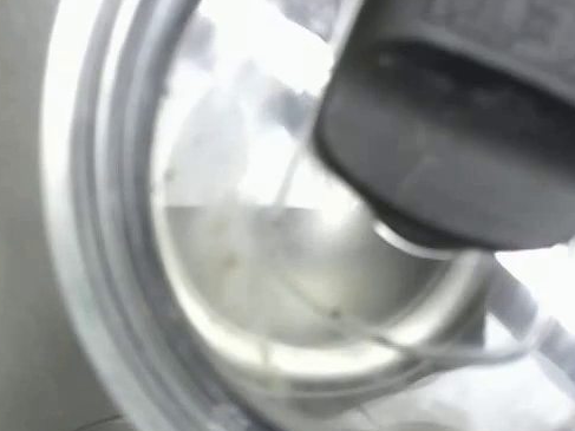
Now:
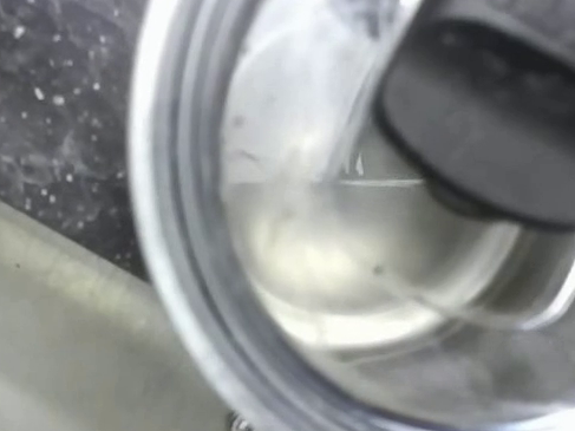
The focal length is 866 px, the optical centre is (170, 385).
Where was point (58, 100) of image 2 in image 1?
out of view
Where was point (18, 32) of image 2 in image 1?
out of view
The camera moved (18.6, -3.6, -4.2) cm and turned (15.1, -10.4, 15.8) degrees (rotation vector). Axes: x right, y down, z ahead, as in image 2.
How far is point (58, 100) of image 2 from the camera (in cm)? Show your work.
Same point in image 1: out of view, so can't triangulate
Estimated depth ~ 19.3 cm
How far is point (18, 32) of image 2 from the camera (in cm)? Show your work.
Same point in image 1: out of view, so can't triangulate
Estimated depth ~ 19.0 cm
